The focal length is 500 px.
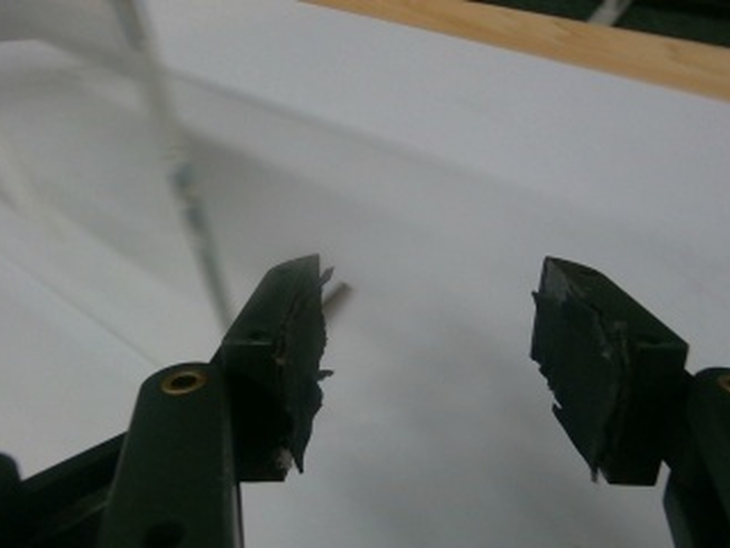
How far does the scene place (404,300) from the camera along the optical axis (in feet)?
0.688

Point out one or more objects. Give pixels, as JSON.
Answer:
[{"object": "clear panel", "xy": [35, 126]}]

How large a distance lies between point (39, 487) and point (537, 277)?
18.7 cm

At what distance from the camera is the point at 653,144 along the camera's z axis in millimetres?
248

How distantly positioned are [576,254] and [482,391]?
7.8 cm

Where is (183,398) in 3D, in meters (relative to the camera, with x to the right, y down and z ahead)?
(-0.024, 0.017, 0.068)

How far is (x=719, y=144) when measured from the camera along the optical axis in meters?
0.243

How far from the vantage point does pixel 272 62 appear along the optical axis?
1.102 feet

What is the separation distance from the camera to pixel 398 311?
0.207 m

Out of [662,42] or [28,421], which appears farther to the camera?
[662,42]

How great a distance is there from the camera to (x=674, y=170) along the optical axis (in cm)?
23.6

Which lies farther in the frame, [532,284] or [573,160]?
[573,160]

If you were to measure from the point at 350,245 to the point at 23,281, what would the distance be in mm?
158

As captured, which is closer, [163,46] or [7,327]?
[7,327]

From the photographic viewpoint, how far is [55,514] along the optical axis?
6.4 centimetres

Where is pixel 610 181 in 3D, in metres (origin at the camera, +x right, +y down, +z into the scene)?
(0.119, -0.045, 0.237)

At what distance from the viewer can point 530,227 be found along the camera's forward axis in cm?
22.5

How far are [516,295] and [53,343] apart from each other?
7.85 inches
